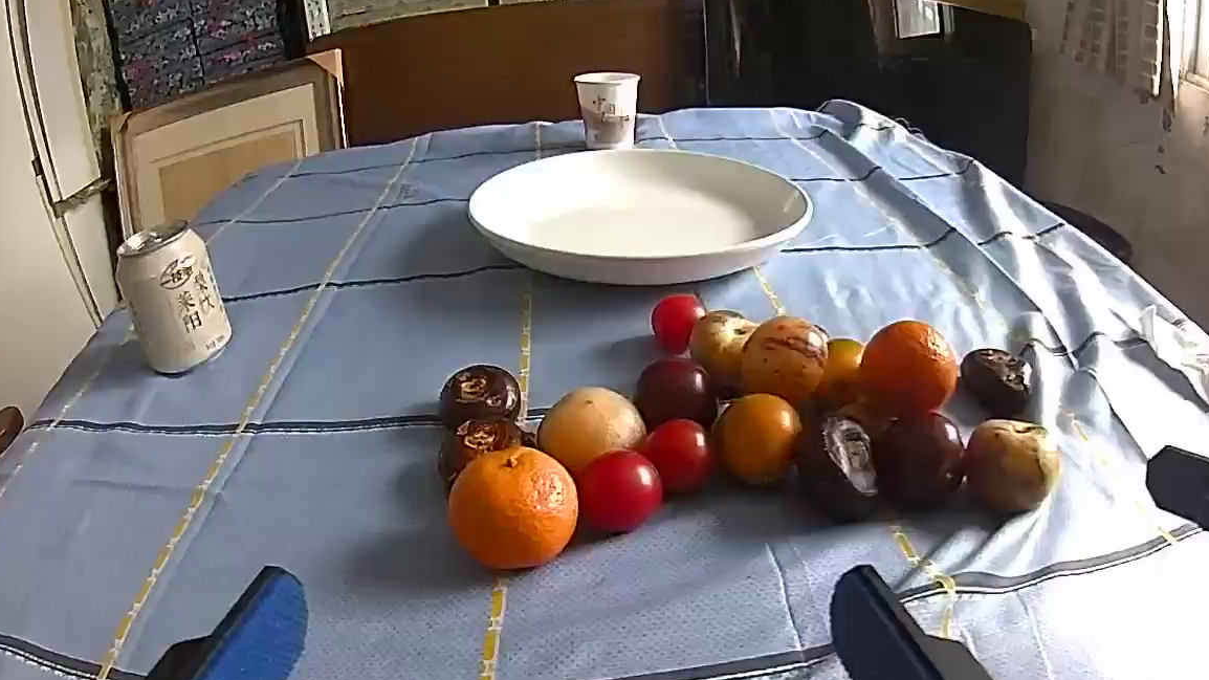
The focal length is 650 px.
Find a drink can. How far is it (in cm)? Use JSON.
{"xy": [166, 273], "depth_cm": 34.0}
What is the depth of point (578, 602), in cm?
21.9
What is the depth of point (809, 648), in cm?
18.5
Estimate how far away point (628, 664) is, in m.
0.191
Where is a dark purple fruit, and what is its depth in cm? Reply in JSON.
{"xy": [922, 454], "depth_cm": 23.5}
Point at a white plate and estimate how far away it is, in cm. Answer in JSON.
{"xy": [625, 217], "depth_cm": 51.3}
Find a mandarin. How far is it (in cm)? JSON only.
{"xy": [509, 501], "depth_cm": 22.1}
